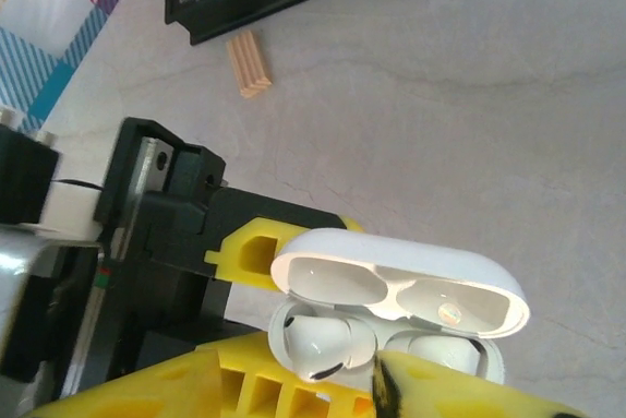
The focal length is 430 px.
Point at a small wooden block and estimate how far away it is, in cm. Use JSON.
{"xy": [249, 63], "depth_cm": 39.4}
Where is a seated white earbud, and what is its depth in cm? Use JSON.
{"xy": [322, 344], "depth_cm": 10.5}
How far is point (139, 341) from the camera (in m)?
0.127
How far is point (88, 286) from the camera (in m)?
0.119
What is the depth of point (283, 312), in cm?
11.4
